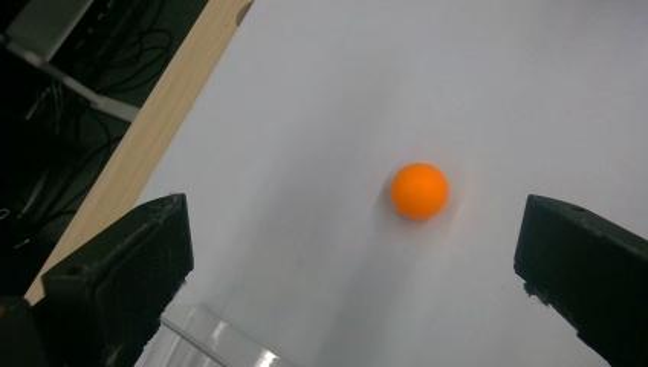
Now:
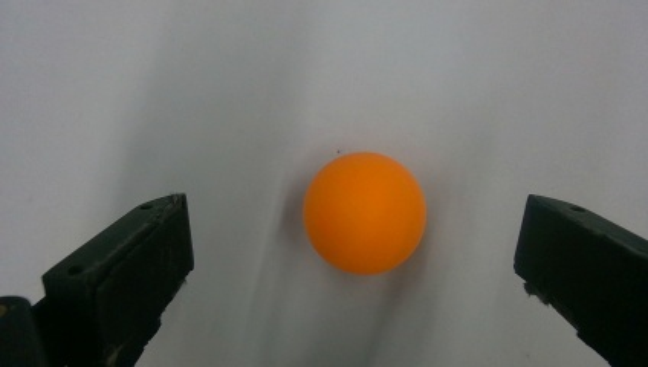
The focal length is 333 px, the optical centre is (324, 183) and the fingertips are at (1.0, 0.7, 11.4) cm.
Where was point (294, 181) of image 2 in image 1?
[385, 179]
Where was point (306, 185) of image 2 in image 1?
[391, 182]
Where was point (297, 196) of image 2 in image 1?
[386, 187]
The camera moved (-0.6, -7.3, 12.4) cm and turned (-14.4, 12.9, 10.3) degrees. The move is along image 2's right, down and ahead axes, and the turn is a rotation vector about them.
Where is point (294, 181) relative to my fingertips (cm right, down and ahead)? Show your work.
Match in image 1: (385, 179)
Lens distortion: small
Corrected for the turn = (385, 179) rotated by (14.4, -12.9, -10.3) degrees = (301, 90)
Shift in y = 90 - 181 = -91 px
Pixels from centre = 90 - 183 = -93 px
Depth = (focal length * move down - pixels from centre * move ahead) / shift = (333 * (-7.3) - (-93) * 12.4) / (-91) = (-2430.9 - (-1153.2)) / (-91) = -1277.7 / (-91) = 14.0 cm
Right of the camera = (x - centre x) * depth / focal length = (294 - 324) * 14.0 / 333 = -1.3 cm
Down from the camera = (y - centre y) * depth / focal length = (181 - 183) * 14.0 / 333 = -0.1 cm
Offset = (right, down, depth) - fingertips = (-1.3, -0.1, 14.0) - (1.0, 0.7, 11.4) = (-2.3, -0.8, 2.6) cm
Between the fingers? no
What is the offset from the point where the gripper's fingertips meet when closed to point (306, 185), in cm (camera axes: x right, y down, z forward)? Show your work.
Match in image 1: (391, 182)
Lens distortion: small
Corrected for the turn = (391, 182) rotated by (14.4, -12.9, -10.3) degrees = (307, 92)
Shift in y = 92 - 185 = -93 px
Pixels from centre = 92 - 183 = -91 px
Depth = (focal length * move down - pixels from centre * move ahead) / shift = (333 * (-7.3) - (-91) * 12.4) / (-93) = (-2430.9 - (-1128.4)) / (-93) = -1302.5 / (-93) = 14.0 cm
Right of the camera = (x - centre x) * depth / focal length = (306 - 324) * 14.0 / 333 = -0.8 cm
Down from the camera = (y - centre y) * depth / focal length = (185 - 183) * 14.0 / 333 = 0.1 cm
Offset = (right, down, depth) - fingertips = (-0.8, 0.1, 14.0) - (1.0, 0.7, 11.4) = (-1.8, -0.6, 2.6) cm
Between the fingers? no
